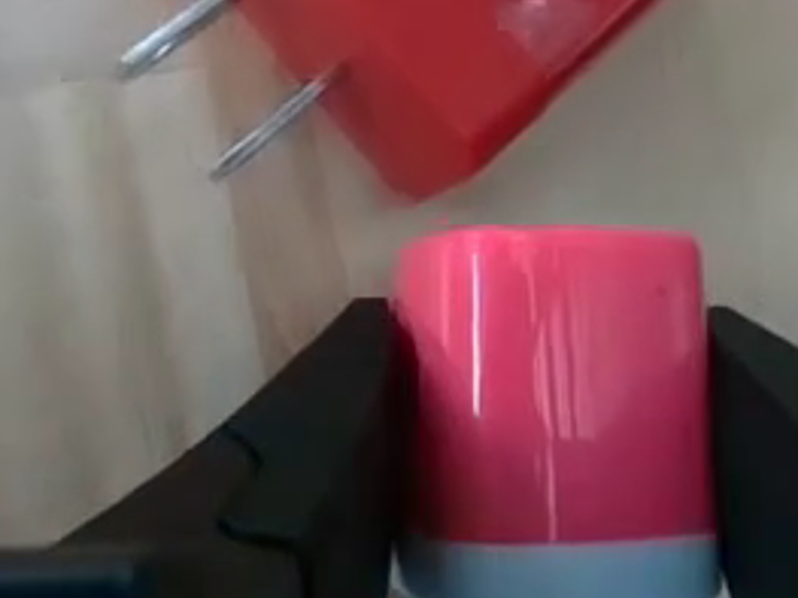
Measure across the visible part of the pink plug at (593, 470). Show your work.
Real span ≈ 2.6 cm
Edges: (415, 474), (709, 468)
Span in the image = √((709 - 415)² + (474 - 468)²) = 294 px
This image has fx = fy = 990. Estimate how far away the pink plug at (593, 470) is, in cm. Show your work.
Depth = focal length · real span / span in the image = 990 · 2.6 / 294 = 8.8 cm
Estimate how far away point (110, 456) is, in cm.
10.1
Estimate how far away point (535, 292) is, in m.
0.086
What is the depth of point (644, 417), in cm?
8.6
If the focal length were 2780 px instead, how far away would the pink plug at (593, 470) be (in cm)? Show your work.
Depth = focal length · real span / span in the image = 2780 · 2.6 / 294 = 24.6 cm
